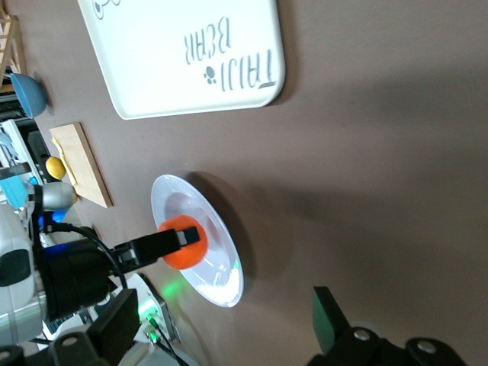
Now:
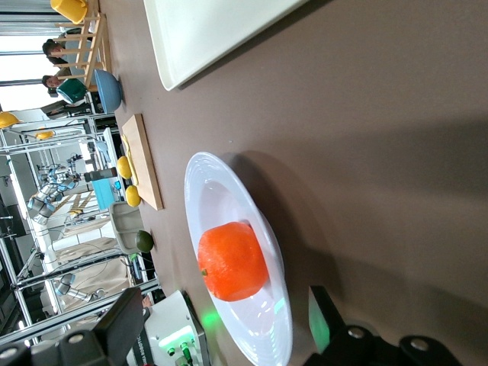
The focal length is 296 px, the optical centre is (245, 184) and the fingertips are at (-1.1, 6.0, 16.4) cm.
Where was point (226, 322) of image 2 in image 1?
[193, 284]
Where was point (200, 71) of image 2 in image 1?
[161, 116]
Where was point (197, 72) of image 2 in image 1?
[159, 116]
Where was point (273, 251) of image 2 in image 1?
[227, 233]
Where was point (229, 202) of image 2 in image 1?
[189, 204]
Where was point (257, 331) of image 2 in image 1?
[217, 283]
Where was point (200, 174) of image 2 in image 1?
[167, 188]
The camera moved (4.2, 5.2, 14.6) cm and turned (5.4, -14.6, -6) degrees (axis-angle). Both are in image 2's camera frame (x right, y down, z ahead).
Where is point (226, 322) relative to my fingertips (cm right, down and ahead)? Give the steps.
Match in image 1: (193, 284)
Lens distortion: small
Without the rotation = (193, 284) rotated by (-5.4, 14.6, 6) degrees = (257, 312)
Disparity in x = 257 − 226 = 31 px
Pixels from centre = 257 − 245 = 12 px
Depth = (focal length × move right − pixels from centre × move ahead) ÷ disparity = (296 × 4.2 − 12 × 14.6) ÷ 31 = (1243.2 − 175.2) ÷ 31 = 1068 ÷ 31 = 34.5 cm
Right of the camera ≈ -2.3 cm
Down from the camera ≈ 16.2 cm
From the fingertips = (right, down, depth) − fingertips = (-2.3, 16.2, 34.5) − (-1.1, 6.0, 16.4) = (-1.2, 10.2, 18.1) cm
Between the fingers? no
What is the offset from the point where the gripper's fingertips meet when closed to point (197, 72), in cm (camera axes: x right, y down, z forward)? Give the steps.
Match in image 1: (159, 116)
Lens distortion: small
Without the rotation = (159, 116) rotated by (-5.4, 14.6, 6) degrees = (243, 143)
Disparity in y = 143 − 72 = 71 px
Pixels from centre = 143 − 184 = -41 px
Depth = (focal length × move down − pixels from centre × move ahead) ÷ disparity = (296 × 5.2 − (-41) × 14.6) ÷ 71 = (1539.2 − (-598.6)) ÷ 71 = 2137.8 ÷ 71 = 30.1 cm
Right of the camera = (x − centre x) × depth ÷ focal length = (197 − 245) × 30.1 ÷ 296 = -4.9 cm
Down from the camera = (y − centre y) × depth ÷ focal length = (72 − 184) × 30.1 ÷ 296 = -11.4 cm
From the fingertips = (right, down, depth) − fingertips = (-4.9, -11.4, 30.1) − (-1.1, 6.0, 16.4) = (-3.8, -17.4, 13.7) cm
Between the fingers? no
